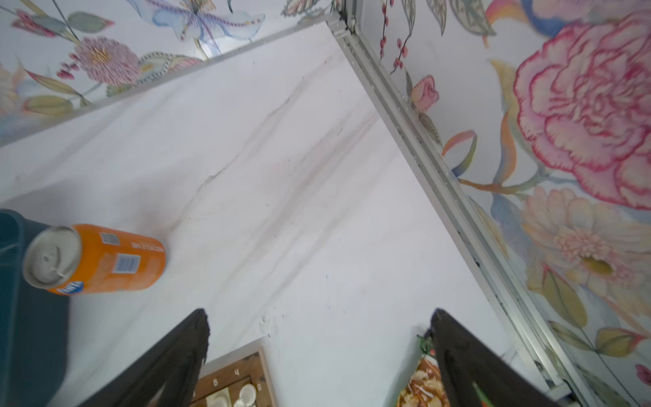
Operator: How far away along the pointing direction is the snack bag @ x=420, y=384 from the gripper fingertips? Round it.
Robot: 7 centimetres
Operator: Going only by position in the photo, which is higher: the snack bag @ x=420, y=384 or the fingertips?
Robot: The fingertips
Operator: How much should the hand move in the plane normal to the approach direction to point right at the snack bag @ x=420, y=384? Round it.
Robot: 11 centimetres right, then 19 centimetres down
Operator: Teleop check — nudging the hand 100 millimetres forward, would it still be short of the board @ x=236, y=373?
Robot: Nope
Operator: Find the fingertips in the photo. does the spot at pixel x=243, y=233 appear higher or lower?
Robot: Higher
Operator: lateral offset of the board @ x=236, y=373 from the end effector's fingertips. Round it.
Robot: 9 centimetres left
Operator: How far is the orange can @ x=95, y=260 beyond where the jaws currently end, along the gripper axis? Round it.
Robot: 11 centimetres
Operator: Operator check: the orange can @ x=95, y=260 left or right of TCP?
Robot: Left
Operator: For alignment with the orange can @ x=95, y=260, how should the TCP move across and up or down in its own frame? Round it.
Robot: 21 centimetres left, then 6 centimetres down
